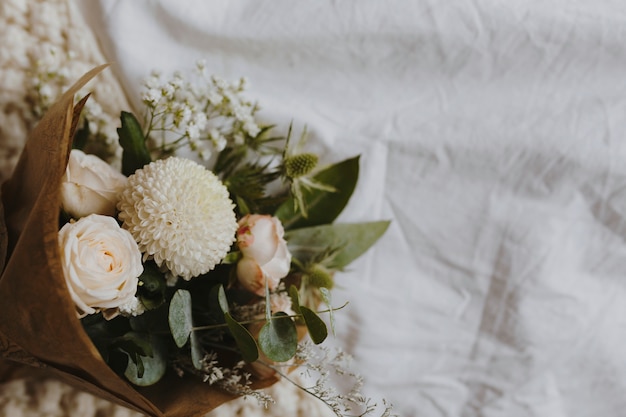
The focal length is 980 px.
<question>Could you tell me the width of the round flower head at (x=179, y=216)? Tell me briefly.</question>
<answer>7.4 cm or so.</answer>
<question>Could you tell me the width of the small white flower cluster at (x=198, y=112)? Answer in a sentence.</question>
<answer>I'd say 8.5 cm.</answer>
<question>Can you tell how far the eucalyptus leaf at (x=335, y=241) is from the camera? Answer in a sentence.</question>
<answer>The depth is 74.9 cm.</answer>
<question>What's the eucalyptus leaf at (x=335, y=241)'s width? Tell me briefly.</question>
<answer>3.4 cm, roughly.</answer>
<question>Depth reading at the green stem at (x=261, y=320)? Answer in a sentence.</question>
<answer>It's 63.1 cm away.</answer>
